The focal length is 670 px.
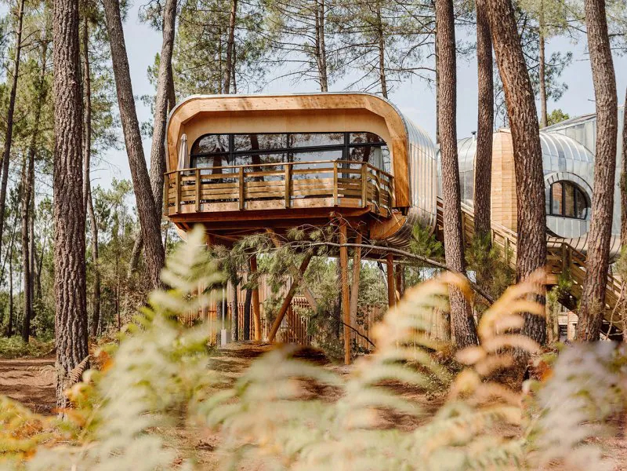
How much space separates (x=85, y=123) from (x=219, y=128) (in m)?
10.2

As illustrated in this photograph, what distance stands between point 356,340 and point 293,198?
155 inches

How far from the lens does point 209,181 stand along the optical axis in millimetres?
15219

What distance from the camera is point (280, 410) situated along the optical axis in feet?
3.87

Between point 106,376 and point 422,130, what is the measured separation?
50.5ft

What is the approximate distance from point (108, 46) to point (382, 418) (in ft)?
81.7

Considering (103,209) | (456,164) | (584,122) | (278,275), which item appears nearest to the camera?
(278,275)

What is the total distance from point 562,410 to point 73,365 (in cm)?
721

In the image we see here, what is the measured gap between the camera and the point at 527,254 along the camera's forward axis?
29.8 ft

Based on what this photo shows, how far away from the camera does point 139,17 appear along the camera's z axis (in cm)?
1750

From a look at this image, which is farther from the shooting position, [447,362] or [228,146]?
[228,146]

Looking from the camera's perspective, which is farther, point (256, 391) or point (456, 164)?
point (456, 164)

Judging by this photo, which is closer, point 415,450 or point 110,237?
point 415,450

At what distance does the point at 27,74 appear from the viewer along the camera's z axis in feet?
76.9

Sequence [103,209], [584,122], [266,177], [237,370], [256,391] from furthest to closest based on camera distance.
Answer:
[103,209]
[584,122]
[266,177]
[237,370]
[256,391]

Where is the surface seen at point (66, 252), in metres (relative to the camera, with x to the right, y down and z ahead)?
(-2.88, 0.20, 7.77)

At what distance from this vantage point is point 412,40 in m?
22.6

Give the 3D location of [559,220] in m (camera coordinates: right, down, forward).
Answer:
(7.51, -0.44, 20.31)

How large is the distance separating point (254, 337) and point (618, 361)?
15.6 metres

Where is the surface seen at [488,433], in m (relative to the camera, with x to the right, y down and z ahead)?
(0.38, 0.43, 1.45)

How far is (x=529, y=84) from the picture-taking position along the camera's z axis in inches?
370

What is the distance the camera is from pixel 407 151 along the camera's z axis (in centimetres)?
1462

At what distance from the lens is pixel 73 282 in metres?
7.75
